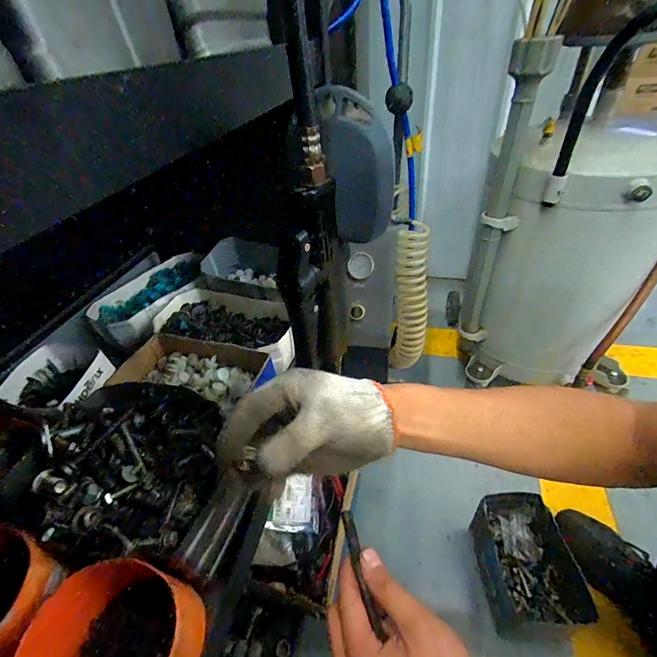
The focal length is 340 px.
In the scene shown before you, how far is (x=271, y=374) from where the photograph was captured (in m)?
0.439

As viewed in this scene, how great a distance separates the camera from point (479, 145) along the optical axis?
0.753 metres

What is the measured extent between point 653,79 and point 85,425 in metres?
1.059

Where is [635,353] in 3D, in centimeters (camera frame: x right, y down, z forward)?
(96.9, 7.9, 108.6)

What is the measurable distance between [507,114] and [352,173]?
0.292 metres

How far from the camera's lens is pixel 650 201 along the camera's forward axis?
62.0cm

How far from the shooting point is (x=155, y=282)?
2.006 ft

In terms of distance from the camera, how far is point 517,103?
1.926ft

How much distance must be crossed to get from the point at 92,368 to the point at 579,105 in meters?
0.933

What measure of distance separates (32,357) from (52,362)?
21mm

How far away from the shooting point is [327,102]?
1.955 feet

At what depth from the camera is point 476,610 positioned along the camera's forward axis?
65.6cm

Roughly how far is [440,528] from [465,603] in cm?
12.9

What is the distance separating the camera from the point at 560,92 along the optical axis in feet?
2.026

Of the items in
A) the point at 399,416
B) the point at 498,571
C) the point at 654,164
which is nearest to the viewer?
the point at 399,416

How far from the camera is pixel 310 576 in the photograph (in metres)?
0.585

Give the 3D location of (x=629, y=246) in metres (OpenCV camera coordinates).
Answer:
(0.610, -0.167, 0.698)

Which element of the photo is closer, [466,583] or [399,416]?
[399,416]

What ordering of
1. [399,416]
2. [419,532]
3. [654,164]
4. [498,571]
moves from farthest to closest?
[419,532] > [498,571] > [654,164] > [399,416]

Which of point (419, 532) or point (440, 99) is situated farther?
point (419, 532)

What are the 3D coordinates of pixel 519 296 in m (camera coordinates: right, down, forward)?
(0.460, -0.077, 0.831)

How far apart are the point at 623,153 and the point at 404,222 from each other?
395 millimetres

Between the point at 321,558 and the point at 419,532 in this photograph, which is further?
the point at 419,532
